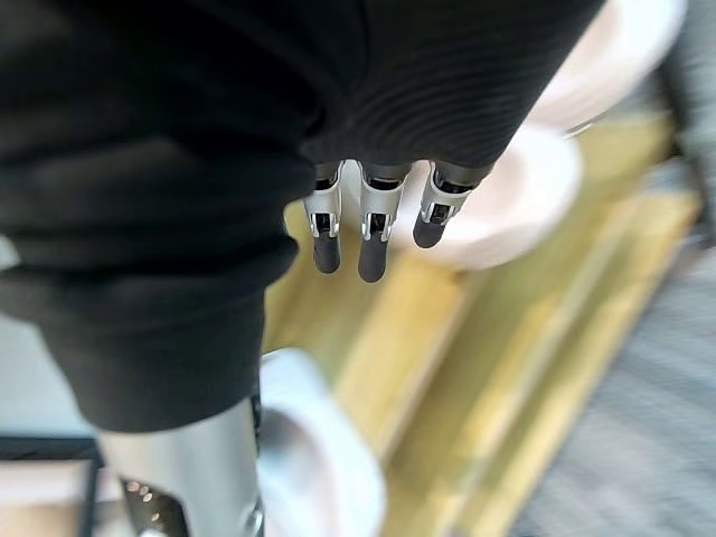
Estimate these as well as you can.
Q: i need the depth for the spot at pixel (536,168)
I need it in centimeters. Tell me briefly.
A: Depth: 19.9 cm.
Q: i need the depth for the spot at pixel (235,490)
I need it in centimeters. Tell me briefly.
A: Depth: 6.5 cm.
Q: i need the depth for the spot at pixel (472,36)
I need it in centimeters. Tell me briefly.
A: Depth: 4.6 cm.
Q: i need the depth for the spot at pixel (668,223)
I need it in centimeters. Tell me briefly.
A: Depth: 42.8 cm.
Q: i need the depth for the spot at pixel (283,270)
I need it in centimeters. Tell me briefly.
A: Depth: 6.2 cm.
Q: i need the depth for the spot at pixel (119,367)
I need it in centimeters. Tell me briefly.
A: Depth: 5.0 cm.
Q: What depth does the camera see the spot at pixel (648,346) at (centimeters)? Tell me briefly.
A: I'd estimate 50.2 cm.
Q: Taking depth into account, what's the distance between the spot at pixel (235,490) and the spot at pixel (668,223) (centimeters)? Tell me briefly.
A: Best guess: 57.3 cm.
